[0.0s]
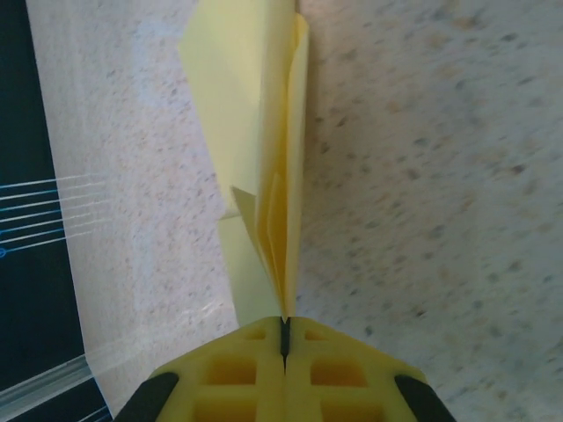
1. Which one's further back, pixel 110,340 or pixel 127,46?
Pixel 110,340 sits farther back.
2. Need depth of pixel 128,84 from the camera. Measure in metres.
Depth: 0.241 m.
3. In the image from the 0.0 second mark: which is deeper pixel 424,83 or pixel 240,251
Pixel 240,251.
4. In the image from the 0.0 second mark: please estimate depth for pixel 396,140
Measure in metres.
Maybe 0.105 m.
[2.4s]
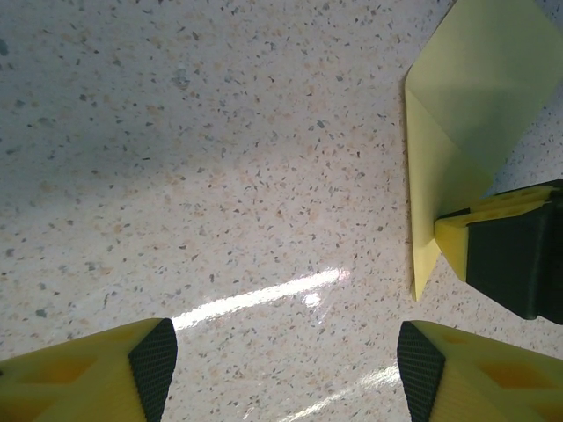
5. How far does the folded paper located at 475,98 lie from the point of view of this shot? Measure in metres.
It's about 0.223 m away.
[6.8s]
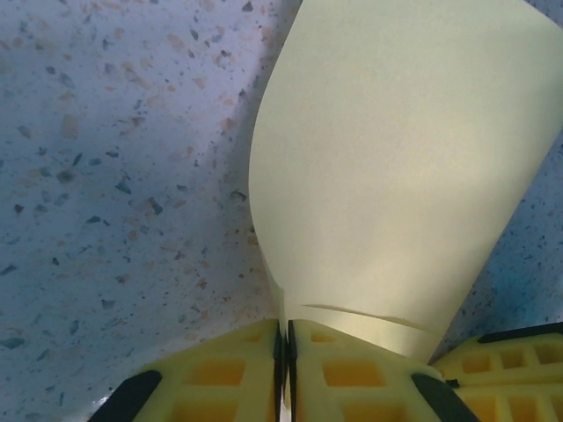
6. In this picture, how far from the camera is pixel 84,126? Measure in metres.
0.079 m.
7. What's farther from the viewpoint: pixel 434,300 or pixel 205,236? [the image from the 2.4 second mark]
Pixel 434,300 is the more distant one.
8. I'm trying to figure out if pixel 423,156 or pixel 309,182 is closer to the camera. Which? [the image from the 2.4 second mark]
I'd say pixel 309,182.
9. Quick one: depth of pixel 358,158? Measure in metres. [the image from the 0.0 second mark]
About 0.117 m.
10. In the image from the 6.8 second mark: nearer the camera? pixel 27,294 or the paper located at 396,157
It looks like pixel 27,294 is nearer.
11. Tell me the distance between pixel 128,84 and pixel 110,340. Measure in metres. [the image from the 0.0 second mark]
Best guess: 0.388 m.
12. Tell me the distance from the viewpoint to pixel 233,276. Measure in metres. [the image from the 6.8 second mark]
0.098 m, roughly.
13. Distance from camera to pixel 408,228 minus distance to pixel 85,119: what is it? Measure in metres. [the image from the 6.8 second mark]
Pixel 408,228 is 0.041 m farther back.
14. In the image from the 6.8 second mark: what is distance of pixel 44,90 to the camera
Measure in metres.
0.075 m or so.
